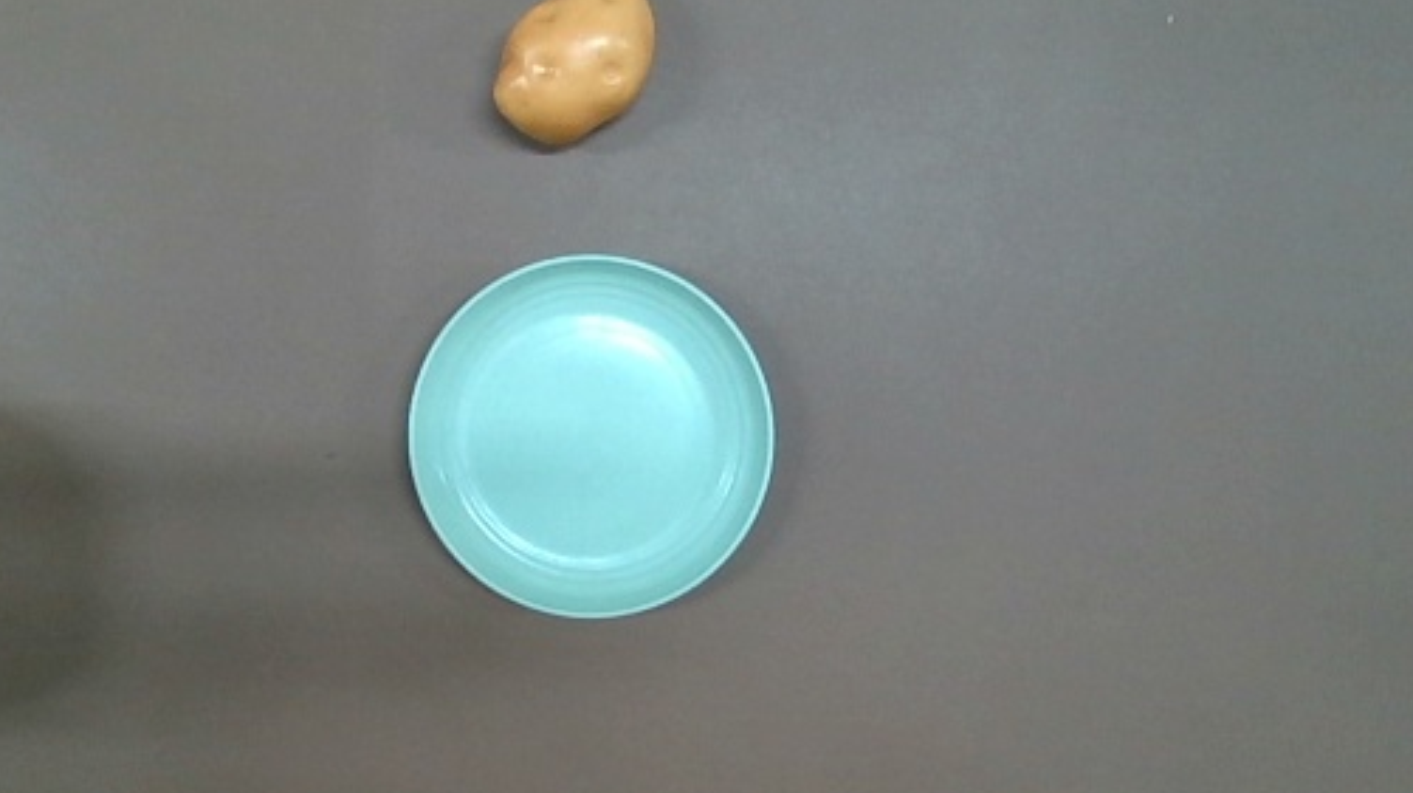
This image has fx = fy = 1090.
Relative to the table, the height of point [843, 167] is 0 centimeters.
